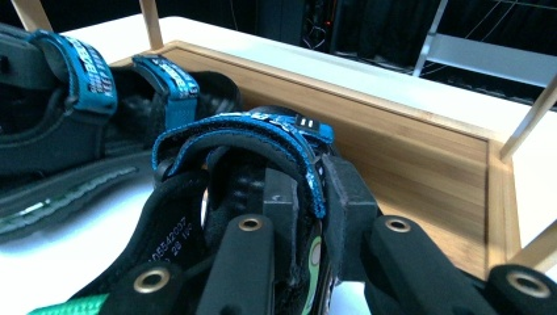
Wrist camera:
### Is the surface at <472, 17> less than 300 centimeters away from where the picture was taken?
yes

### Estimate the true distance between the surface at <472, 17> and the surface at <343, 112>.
I get 178.6 centimeters.

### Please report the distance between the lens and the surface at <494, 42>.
Estimated at 163.3 centimeters.

